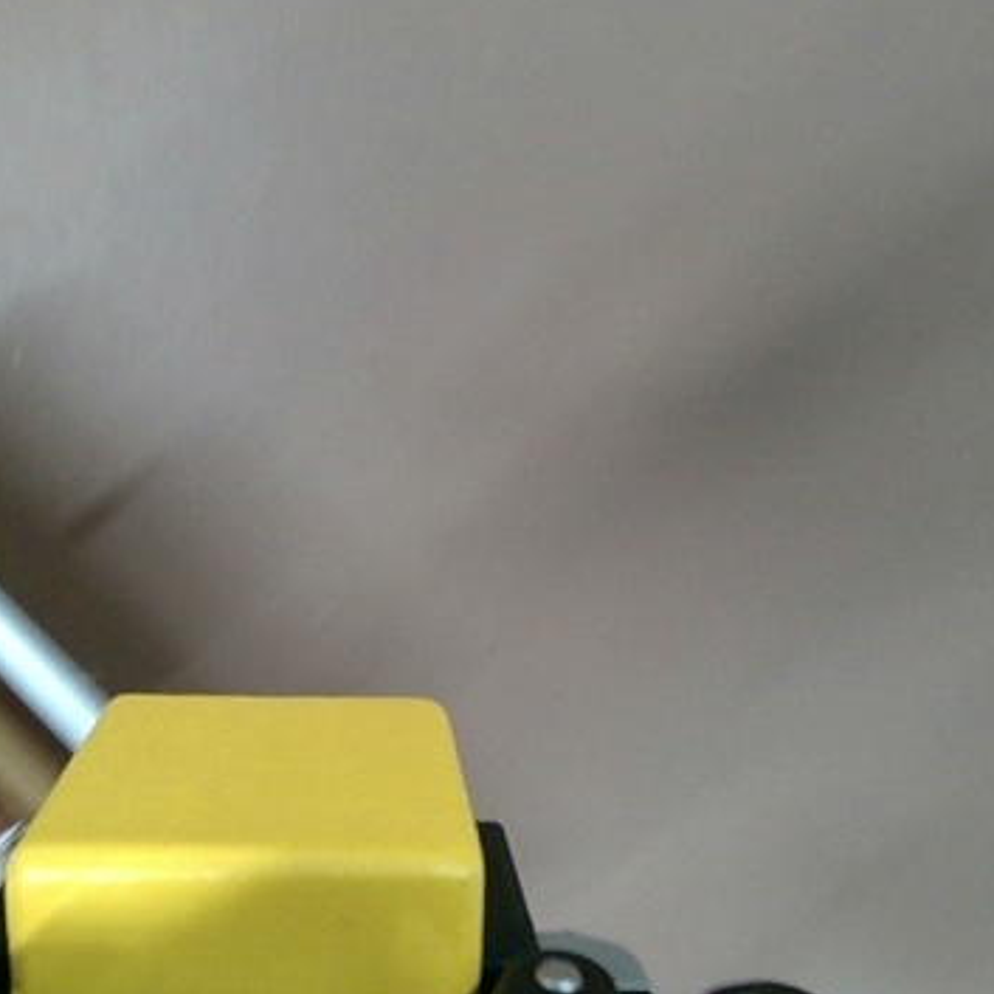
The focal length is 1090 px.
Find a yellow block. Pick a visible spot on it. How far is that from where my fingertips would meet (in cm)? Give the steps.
Where the fingertips would meet: pixel (278, 882), depth ≈ 16.4 cm
Yellow block: pixel (246, 874), depth ≈ 11.8 cm
Forward = object depth - fingertip depth = 11.8 - 16.4 = -4.6 cm
Right of the fingertips ≈ -0.1 cm
Down from the fingertips ≈ -1.7 cm
Straight-line distance = √(forward² + right² + down²) = √((-4.6)² + (-0.1)² + (-1.7)²) = 4.9 cm
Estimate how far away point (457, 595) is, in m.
0.490
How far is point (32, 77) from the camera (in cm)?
44.0
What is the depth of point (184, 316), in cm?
46.2
